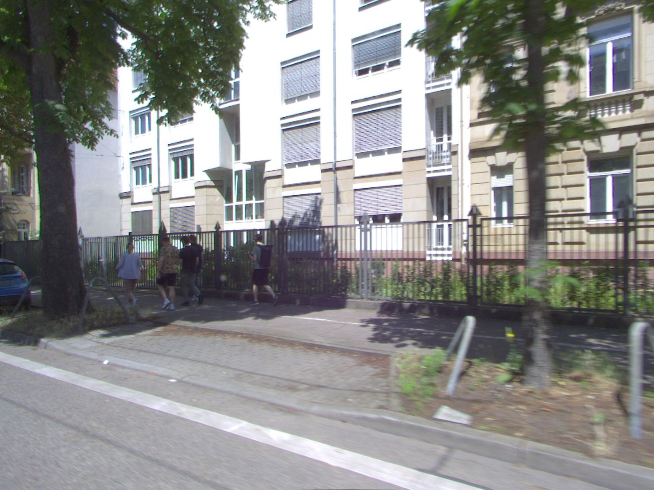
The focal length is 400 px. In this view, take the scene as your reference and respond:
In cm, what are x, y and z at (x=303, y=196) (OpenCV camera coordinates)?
(-100, -206, 1788)

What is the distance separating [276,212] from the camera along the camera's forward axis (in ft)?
61.3

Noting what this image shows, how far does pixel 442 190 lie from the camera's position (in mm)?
18091

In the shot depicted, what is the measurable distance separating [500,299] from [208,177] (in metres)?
16.5

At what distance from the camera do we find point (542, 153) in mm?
3710

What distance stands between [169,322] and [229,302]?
2526 mm

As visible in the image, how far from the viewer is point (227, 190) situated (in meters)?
22.0

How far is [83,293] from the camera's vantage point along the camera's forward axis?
875cm

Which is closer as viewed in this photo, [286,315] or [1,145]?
[286,315]

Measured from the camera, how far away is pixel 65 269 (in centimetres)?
852

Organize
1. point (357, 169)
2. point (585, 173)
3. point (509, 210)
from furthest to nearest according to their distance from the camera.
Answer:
1. point (357, 169)
2. point (509, 210)
3. point (585, 173)

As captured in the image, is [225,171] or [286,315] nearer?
[286,315]

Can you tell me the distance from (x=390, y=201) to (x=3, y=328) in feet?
39.2

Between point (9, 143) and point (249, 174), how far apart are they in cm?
1026

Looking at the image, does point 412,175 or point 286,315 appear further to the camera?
point 412,175

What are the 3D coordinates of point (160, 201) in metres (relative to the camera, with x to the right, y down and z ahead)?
(-9.48, -2.38, 23.49)

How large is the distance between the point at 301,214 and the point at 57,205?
10.4 meters

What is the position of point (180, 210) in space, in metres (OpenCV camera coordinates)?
(-8.06, -1.83, 22.72)

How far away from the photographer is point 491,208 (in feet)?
44.3

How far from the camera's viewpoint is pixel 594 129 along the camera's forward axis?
339cm

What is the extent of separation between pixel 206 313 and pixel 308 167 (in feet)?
32.6

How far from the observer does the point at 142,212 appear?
24.8 m

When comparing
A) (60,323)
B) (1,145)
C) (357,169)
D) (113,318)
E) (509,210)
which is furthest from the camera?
(1,145)
